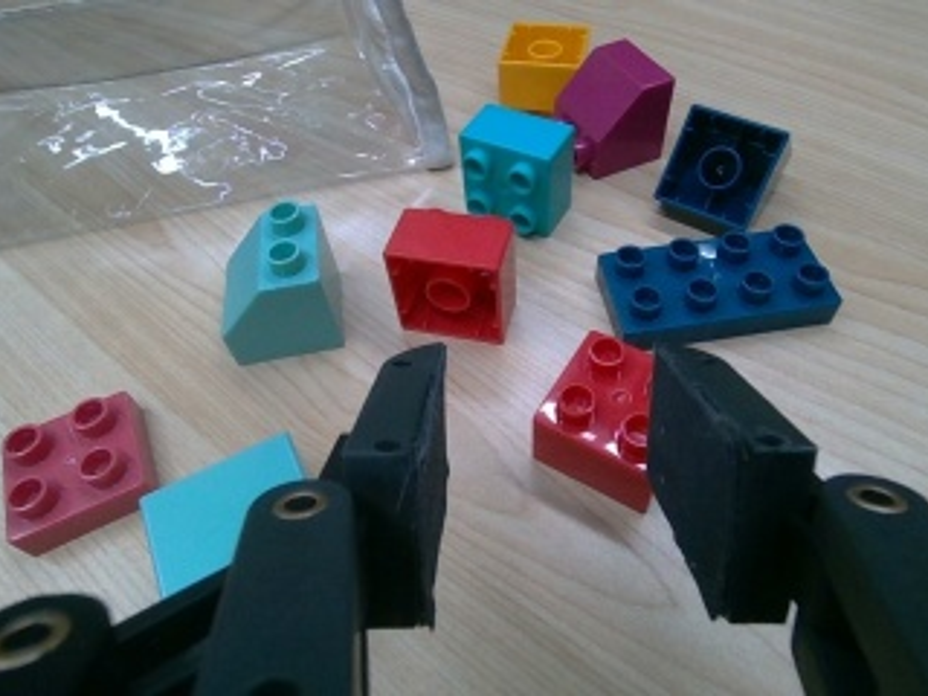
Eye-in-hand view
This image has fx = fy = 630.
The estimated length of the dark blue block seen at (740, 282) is 6.3 centimetres.
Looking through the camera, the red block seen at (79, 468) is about 15.0 centimetres away.
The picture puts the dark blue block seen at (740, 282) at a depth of 17.7 centimetres.
